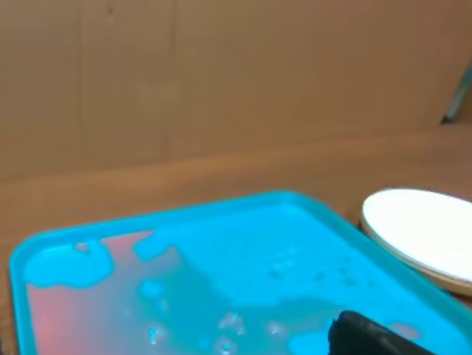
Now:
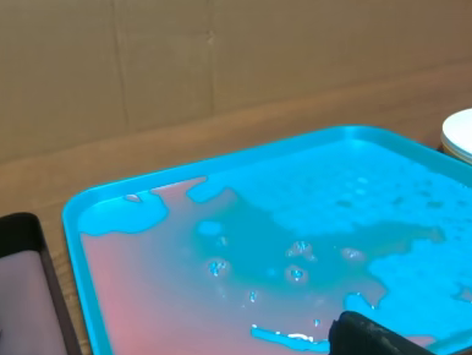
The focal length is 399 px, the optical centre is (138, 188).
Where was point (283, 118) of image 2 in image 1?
[229, 173]
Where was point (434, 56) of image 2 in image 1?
[365, 126]
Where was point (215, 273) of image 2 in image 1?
[153, 340]
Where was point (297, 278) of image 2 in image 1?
[226, 351]
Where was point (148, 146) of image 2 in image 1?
[100, 188]
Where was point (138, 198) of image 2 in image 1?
[87, 248]
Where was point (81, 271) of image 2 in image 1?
[24, 327]
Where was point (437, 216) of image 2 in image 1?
[350, 295]
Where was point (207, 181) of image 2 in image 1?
[153, 236]
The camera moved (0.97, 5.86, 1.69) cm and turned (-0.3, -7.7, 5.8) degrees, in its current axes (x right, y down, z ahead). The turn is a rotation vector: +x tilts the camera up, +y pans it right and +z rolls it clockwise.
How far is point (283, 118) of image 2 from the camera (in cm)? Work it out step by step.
In image 1: (229, 173)
Lens distortion: small
Corrected for the turn = (229, 173) rotated by (0.3, 7.7, -5.8) degrees = (285, 158)
Shift in y = 158 - 118 = 40 px
Pixels from centre = 158 - 188 = -30 px
Depth = (focal length · move down - pixels from centre · move ahead) / shift = (399 · 5.86 - (-30) · 1.69) / 40 = (2338.14 - (-50.7)) / 40 = 2388.84 / 40 = 59.7 cm
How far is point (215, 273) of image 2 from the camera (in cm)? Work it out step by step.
In image 1: (153, 340)
Lens distortion: small
Corrected for the turn = (153, 340) rotated by (0.3, 7.7, -5.8) degrees = (223, 335)
Shift in y = 335 - 273 = 62 px
Pixels from centre = 335 - 188 = 147 px
Depth = (focal length · move down - pixels from centre · move ahead) / shift = (399 · 5.86 - 147 · 1.69) / 62 = (2338.14 - 248.43) / 62 = 2089.71 / 62 = 33.7 cm
